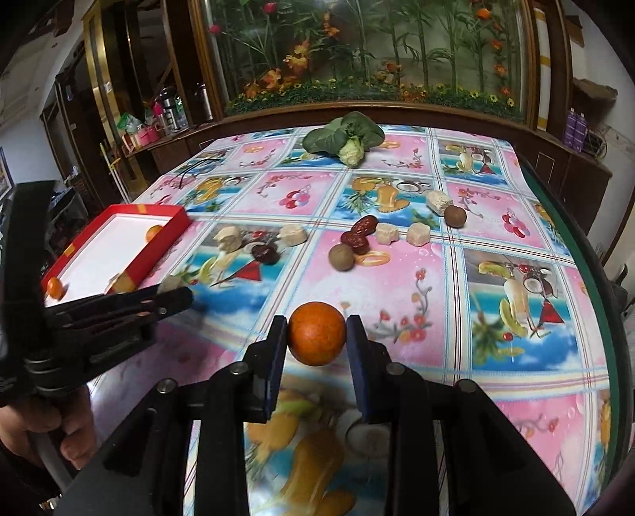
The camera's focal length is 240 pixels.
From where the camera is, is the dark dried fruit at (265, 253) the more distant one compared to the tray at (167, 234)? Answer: no
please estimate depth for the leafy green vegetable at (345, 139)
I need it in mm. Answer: 346 millimeters
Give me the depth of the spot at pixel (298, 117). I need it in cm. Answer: 110.6 centimeters
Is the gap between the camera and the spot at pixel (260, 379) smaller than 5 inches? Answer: yes
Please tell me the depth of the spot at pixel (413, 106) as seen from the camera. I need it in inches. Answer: 35.3 inches
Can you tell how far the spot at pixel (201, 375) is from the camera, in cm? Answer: 15.3 centimeters
